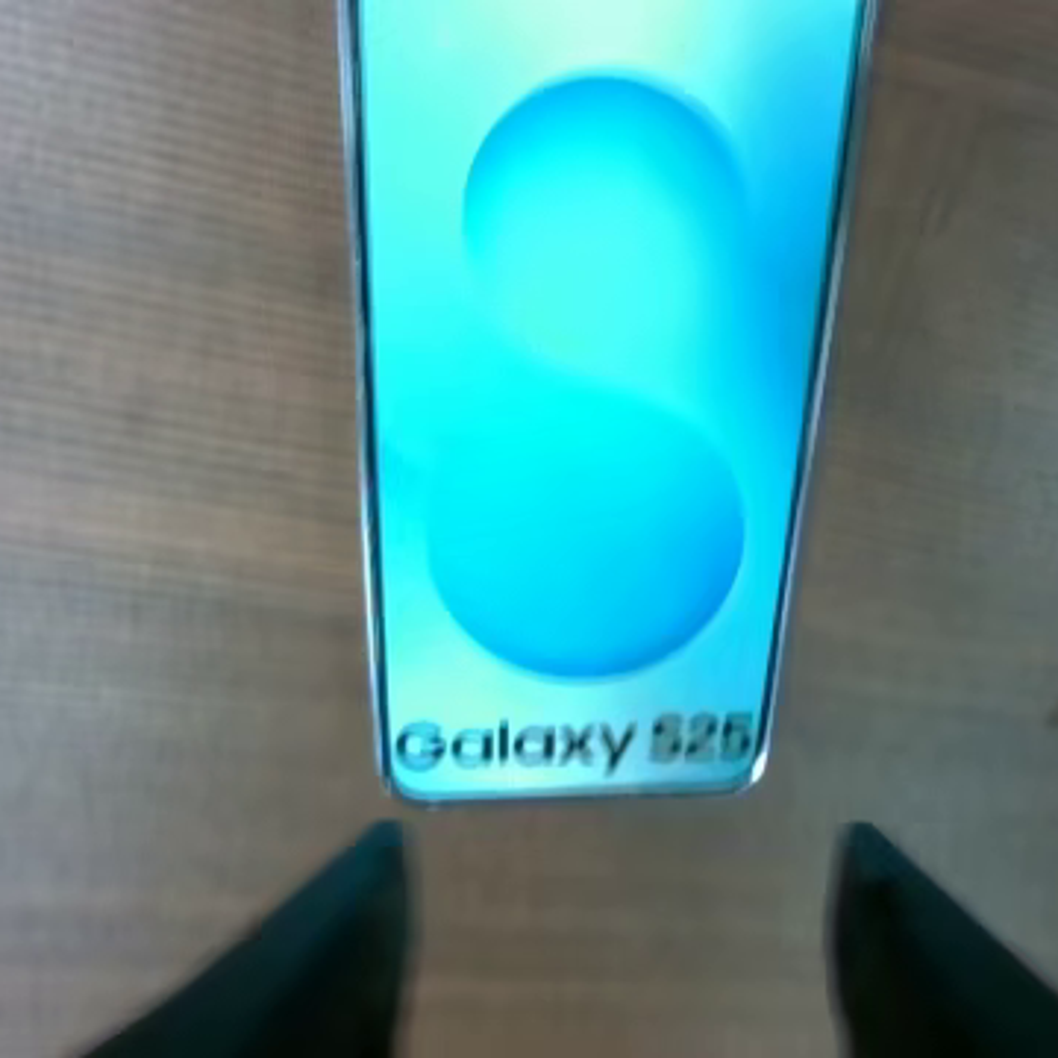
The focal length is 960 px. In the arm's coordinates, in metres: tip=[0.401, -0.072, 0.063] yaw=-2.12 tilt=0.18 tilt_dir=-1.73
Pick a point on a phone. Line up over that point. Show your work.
Phone: at (601, 145)
Going straight down, the gripper lands at: (565, 586)
Gap right in the image: about 0.005 m
Gap up in the image: about 0.068 m
Image right, in the arm's axes = (cos(yaw), sin(yaw)) = (cos(-2.12), sin(-2.12)) = (-0.522, -0.853)
Image up, in the arm's axes = (-sin(yaw), cos(yaw)) = (0.853, -0.522)
Move = gap right * image right + gap up * image up = 0.005 * (-0.522, -0.853) + 0.068 * (0.853, -0.522) = (0.055, -0.040) m
Goal = tip + move = (0.401, -0.072) + (0.055, -0.040) = (0.456, -0.112) m
Distance to move = sqrt(0.055^2 + (-0.040)^2) = 0.068 m
Lined up to begin with (within 0.02 m)? 0.068 >= 0.02, so no
